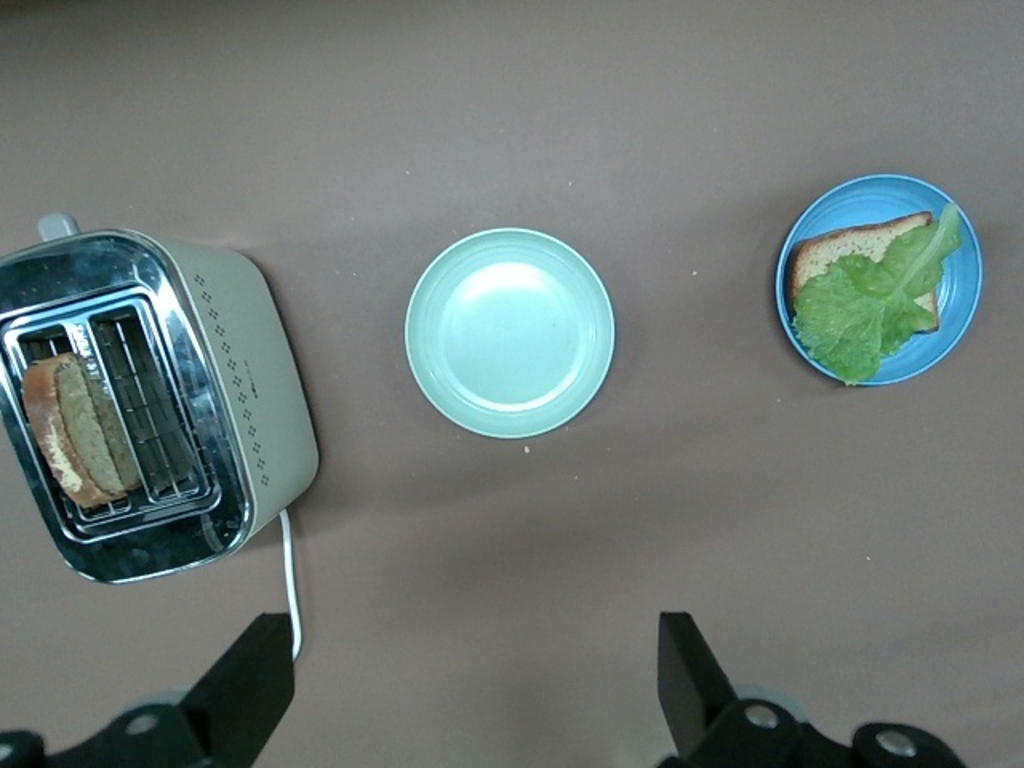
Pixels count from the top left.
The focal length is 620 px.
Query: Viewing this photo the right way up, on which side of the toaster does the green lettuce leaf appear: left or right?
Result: Right
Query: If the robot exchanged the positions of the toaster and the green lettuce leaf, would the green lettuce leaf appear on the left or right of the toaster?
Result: Left
